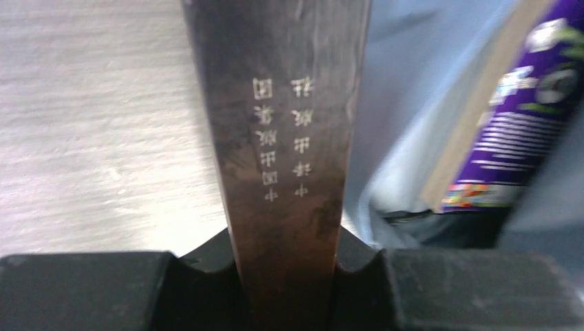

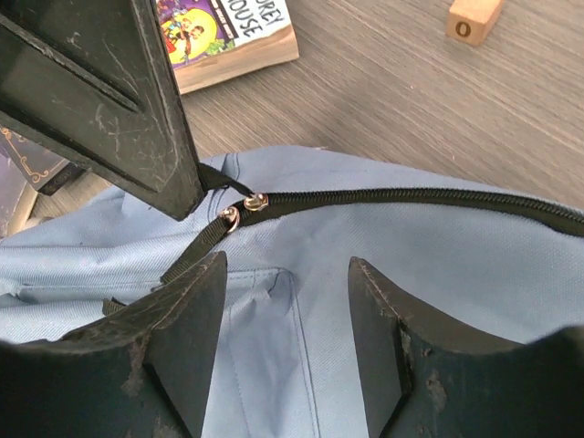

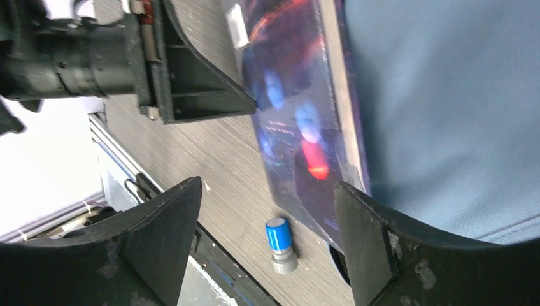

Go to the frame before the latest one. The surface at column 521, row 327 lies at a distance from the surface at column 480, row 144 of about 14 cm.
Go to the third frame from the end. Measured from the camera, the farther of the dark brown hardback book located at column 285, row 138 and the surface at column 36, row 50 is the surface at column 36, row 50.
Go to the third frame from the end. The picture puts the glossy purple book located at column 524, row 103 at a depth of 25 cm.
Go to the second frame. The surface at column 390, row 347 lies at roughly 8 cm from the camera.
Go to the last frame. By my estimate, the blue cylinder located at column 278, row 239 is 33 cm from the camera.
